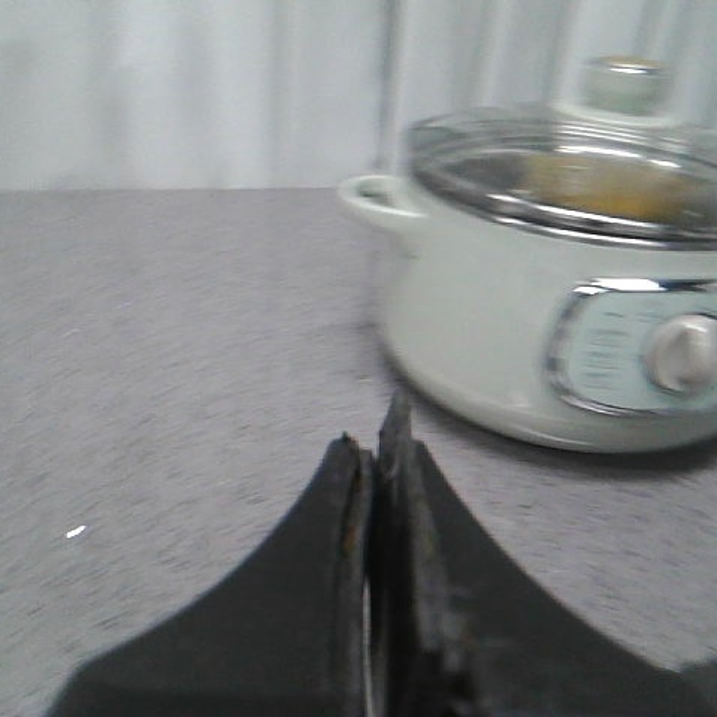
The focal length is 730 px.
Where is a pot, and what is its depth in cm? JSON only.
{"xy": [590, 290], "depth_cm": 34.3}
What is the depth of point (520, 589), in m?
0.077
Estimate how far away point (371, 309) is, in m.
0.563
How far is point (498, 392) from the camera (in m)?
0.383
